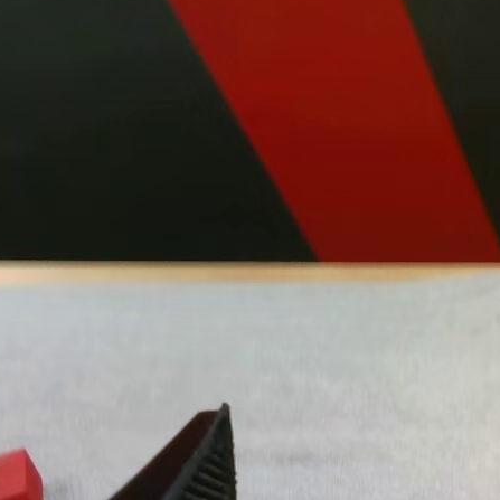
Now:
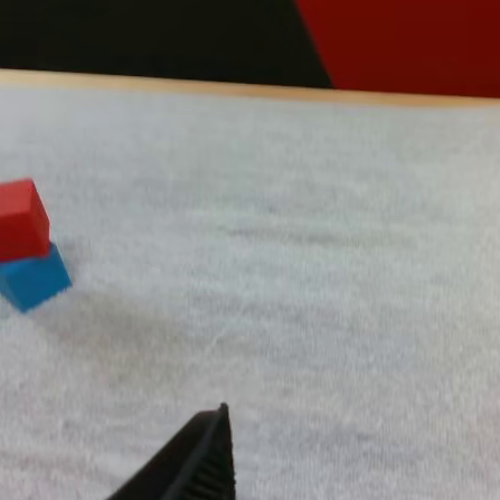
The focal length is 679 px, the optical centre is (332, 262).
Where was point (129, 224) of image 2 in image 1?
[117, 453]
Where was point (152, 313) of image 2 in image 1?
out of view
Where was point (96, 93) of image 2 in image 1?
[74, 288]
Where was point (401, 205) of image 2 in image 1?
[374, 406]
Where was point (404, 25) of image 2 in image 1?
[361, 168]
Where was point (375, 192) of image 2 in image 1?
[349, 393]
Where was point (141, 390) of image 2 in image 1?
out of view
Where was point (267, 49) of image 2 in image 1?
[234, 195]
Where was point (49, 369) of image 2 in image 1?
out of view
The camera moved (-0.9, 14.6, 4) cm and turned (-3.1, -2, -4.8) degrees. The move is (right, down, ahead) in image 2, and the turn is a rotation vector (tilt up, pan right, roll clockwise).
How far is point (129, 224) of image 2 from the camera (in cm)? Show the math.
Match in image 1: (117, 453)
Lens distortion: small
Without the rotation = (117, 453) rotated by (3.1, 2, 4.8) degrees = (132, 395)
Shift in y = 395 - 224 = 171 px
Pixels from centre = 395 - 262 = 133 px
Depth = (focal length * move down - pixels from centre * move ahead) / shift = (679 * 14.6 - 133 * 4) / 171 = (9913.4 - 532) / 171 = 9381.4 / 171 = 54.9 cm
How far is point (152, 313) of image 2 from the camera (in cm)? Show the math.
Match in image 1: out of view, so can't triangulate
Depth by eye ≈ 47.5 cm
